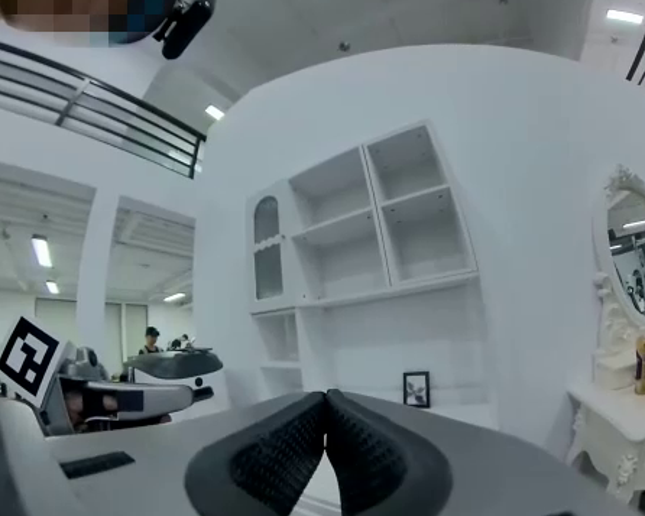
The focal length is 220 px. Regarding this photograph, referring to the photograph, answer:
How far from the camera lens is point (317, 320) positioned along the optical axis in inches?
41.30

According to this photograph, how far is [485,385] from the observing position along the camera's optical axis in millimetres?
697

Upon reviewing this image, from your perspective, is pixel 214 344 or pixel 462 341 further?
pixel 214 344

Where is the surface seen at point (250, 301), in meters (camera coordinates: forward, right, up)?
(1.087, -0.372, -0.220)

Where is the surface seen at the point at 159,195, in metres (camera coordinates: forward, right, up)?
(1.890, -1.609, 0.652)

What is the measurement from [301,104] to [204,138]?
1.861m

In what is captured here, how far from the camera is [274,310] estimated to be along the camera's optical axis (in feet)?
3.292

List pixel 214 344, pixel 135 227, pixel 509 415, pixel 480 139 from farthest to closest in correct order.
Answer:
1. pixel 135 227
2. pixel 214 344
3. pixel 480 139
4. pixel 509 415

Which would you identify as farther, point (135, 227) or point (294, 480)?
point (135, 227)

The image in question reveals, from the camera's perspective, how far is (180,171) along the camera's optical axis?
7.611ft

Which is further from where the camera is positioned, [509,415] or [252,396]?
[252,396]

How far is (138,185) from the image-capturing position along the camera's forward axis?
1.706 meters

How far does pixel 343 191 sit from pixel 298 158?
0.496 metres

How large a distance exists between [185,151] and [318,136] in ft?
6.730

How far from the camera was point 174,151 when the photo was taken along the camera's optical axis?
2.313 metres

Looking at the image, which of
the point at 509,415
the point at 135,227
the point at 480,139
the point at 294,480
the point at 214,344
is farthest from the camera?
the point at 135,227

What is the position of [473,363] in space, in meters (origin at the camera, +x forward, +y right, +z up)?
(0.749, 0.644, -0.434)

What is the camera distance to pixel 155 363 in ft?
3.273

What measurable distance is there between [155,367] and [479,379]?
5.395 ft

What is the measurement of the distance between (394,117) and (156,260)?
4.003 metres

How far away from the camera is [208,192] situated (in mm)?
2093

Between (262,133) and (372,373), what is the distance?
2.025m

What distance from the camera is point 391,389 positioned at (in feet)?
2.917
